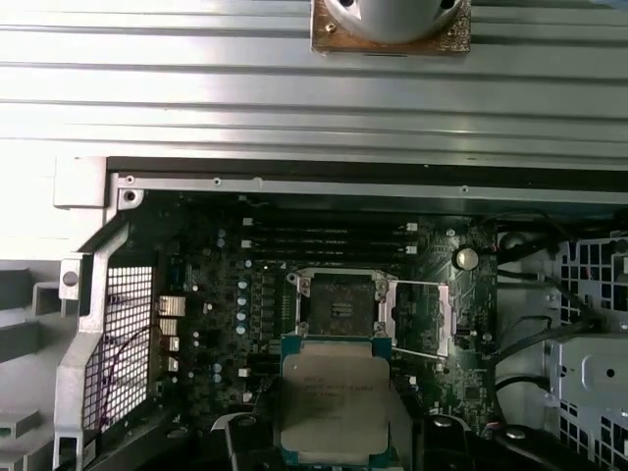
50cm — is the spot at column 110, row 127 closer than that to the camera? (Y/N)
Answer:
Y.
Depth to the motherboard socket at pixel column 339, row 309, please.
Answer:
35.8cm.
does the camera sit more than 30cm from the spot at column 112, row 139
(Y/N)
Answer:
Y.
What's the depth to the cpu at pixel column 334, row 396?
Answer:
15.2cm.
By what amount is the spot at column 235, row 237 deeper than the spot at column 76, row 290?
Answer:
13.1cm.
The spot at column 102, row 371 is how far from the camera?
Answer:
24.2cm.
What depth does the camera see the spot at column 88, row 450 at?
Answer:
22.2cm.
